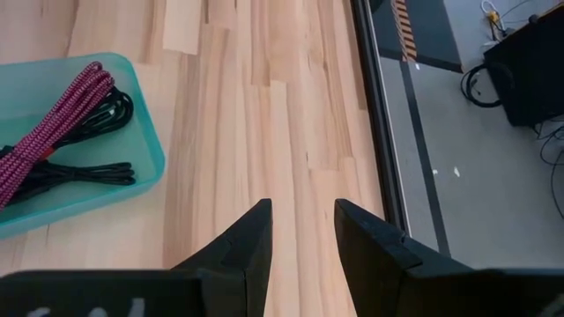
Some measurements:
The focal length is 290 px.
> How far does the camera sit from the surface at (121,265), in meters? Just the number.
0.264
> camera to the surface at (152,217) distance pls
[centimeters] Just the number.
28.5
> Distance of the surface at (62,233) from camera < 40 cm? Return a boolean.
True
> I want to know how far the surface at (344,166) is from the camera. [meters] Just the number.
0.384
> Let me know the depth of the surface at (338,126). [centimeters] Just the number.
40.2
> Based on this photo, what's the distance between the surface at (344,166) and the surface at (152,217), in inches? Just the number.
9.5
